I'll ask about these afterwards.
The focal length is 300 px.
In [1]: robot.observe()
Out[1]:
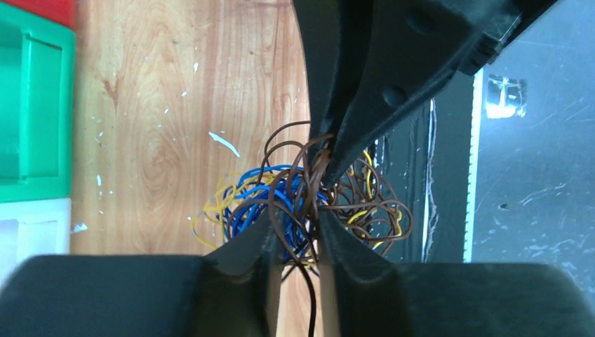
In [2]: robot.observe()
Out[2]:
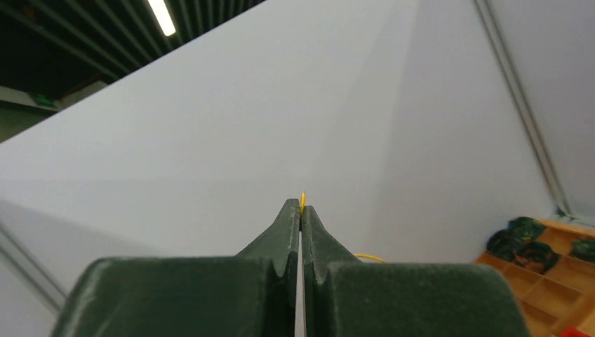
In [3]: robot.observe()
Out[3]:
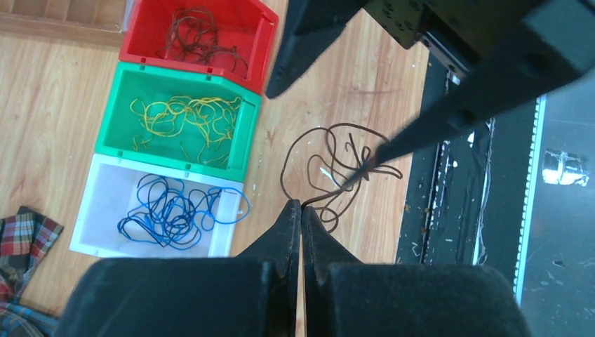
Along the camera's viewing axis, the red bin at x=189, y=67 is 37.3 cm out.
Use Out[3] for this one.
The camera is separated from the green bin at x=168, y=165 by 36.1 cm.
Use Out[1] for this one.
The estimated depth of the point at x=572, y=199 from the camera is 38.0 cm.
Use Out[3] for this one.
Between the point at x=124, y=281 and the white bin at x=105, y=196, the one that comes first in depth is the point at x=124, y=281.
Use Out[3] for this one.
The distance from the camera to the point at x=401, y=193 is 42.0 cm.
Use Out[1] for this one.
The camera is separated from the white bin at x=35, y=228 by 20.3 cm.
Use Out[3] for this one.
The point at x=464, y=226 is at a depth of 40.9 cm.
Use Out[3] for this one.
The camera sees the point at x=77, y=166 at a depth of 45.4 cm.
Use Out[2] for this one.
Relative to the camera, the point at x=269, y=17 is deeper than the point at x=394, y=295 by 61.9 cm.
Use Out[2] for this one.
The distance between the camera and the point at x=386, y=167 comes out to 77.9 cm.
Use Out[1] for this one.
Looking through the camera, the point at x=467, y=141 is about 33.6 cm away.
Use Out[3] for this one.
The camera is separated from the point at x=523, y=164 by 41.1 cm.
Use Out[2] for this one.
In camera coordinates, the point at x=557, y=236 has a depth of 81.4 cm.
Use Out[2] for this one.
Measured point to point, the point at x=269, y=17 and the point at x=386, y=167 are 45.2 cm apart.
